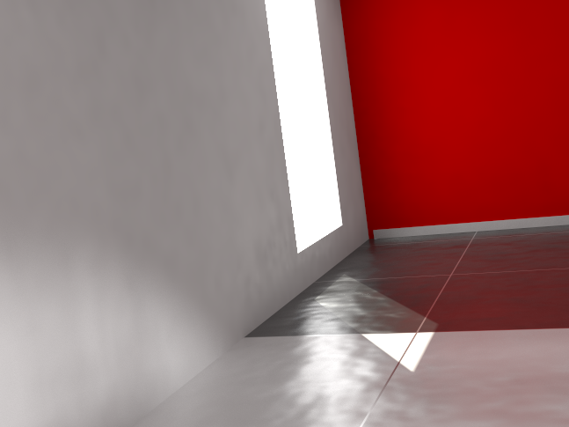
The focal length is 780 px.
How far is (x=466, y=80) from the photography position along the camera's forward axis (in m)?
7.56

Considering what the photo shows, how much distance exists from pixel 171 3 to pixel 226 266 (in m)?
1.60

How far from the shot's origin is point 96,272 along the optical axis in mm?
3523

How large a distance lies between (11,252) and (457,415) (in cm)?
194

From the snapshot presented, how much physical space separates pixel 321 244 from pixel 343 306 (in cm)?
126

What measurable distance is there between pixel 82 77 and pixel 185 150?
1.00m

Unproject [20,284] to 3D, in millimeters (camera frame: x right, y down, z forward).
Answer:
(-1026, 276, 3045)

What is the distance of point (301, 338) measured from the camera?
4.79 m

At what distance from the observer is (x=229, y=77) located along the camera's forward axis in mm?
5098

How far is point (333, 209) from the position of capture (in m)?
7.27

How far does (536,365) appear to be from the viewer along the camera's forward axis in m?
3.79

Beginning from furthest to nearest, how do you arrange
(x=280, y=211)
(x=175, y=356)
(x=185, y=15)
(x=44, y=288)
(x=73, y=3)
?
(x=280, y=211) → (x=185, y=15) → (x=175, y=356) → (x=73, y=3) → (x=44, y=288)

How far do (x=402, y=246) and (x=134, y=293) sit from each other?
4109 mm

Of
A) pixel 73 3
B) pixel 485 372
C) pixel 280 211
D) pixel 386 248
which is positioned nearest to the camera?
pixel 73 3

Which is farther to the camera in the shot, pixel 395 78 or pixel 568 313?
pixel 395 78

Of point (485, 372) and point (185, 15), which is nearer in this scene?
point (485, 372)

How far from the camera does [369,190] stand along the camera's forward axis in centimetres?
805

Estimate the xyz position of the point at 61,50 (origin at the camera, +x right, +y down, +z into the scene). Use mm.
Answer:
(-980, -714, 3395)

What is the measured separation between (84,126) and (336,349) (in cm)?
193

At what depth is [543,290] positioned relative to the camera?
5.15 m

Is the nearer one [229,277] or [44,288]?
[44,288]

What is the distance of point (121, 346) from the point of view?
3.67 m

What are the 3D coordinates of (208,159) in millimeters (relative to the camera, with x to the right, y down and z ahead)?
(-457, -325, 4701)
